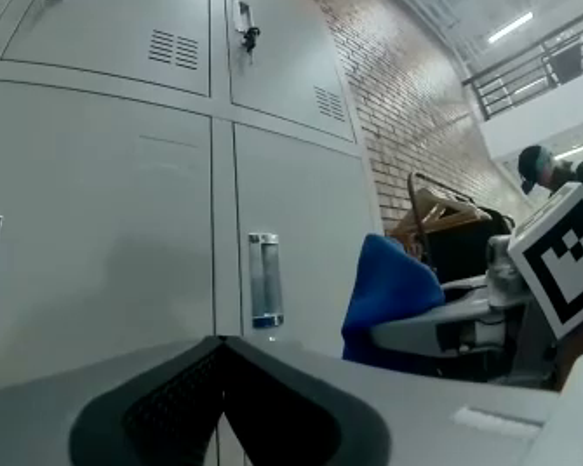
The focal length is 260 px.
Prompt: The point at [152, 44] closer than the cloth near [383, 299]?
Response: no

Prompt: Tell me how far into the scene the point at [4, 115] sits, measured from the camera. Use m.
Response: 0.143 m

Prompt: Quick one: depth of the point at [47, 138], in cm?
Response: 17.2 cm

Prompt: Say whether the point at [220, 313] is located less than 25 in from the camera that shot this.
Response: yes

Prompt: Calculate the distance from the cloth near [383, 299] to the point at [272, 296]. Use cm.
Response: 13.9 cm

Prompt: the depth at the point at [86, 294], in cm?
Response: 18.1 cm

